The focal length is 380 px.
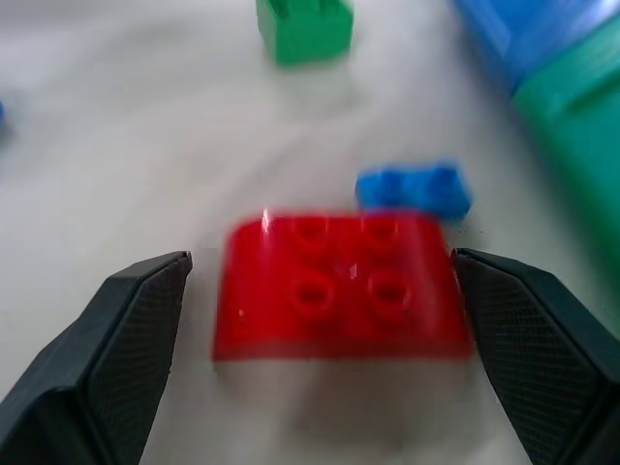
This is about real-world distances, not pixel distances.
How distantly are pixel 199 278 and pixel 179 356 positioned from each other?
2.1 cm

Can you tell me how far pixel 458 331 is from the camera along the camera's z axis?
90 mm

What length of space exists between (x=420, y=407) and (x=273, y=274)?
0.152 ft

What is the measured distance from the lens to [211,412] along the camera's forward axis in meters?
0.09

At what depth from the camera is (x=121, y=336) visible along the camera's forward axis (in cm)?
6.3

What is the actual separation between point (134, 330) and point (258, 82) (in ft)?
0.39

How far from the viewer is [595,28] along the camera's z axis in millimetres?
97

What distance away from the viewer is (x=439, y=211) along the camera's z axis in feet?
0.36

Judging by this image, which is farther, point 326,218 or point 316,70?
point 316,70

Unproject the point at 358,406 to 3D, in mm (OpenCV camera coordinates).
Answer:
(13, 41, 89)

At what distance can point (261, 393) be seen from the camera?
0.09m

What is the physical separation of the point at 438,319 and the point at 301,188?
6.1cm

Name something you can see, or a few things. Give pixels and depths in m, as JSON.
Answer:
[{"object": "red block", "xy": [338, 287], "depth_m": 0.084}]

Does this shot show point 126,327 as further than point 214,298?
No

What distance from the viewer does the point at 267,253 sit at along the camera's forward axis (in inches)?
3.56

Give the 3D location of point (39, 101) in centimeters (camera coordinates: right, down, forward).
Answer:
(-9.7, -4.7, 13.9)

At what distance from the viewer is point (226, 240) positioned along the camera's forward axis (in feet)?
0.37

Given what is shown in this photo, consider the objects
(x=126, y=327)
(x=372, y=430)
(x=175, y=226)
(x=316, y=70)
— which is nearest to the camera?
(x=126, y=327)
